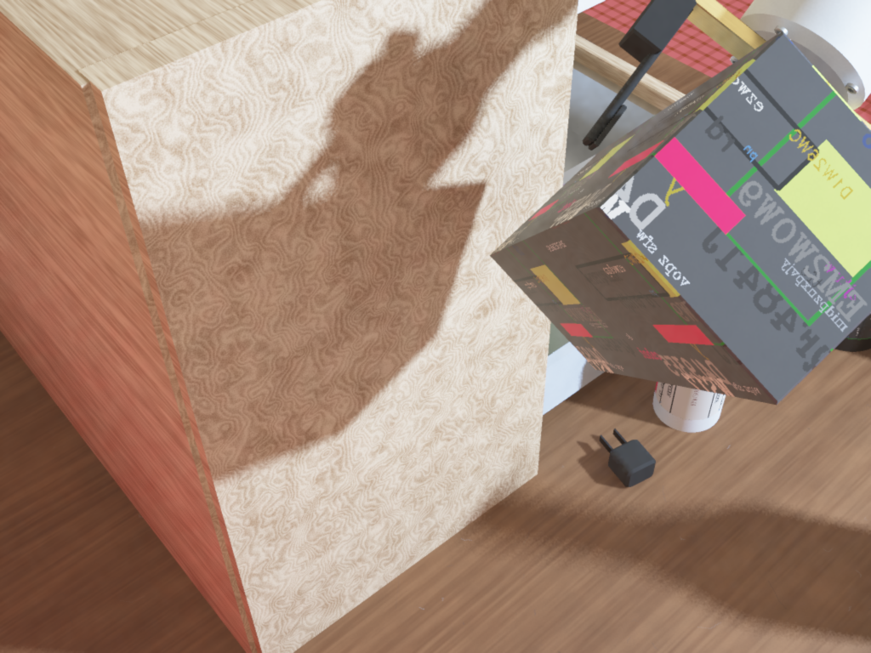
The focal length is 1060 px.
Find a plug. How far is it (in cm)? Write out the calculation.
Location: (629, 460)
Edge pixels: (611, 468), (639, 444)
Span in the image = sqrt((639 - 611)^2 + (468 - 444)^2) = 37 px
Actual span: about 2.8 cm
Depth = focal length * actual span / span in the image = 1060 * 2.8 / 37 = 80.2 cm
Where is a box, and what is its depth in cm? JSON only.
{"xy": [713, 235], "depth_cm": 29.9}
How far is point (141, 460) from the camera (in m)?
0.66
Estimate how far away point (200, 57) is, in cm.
38.9
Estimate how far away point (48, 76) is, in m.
0.40
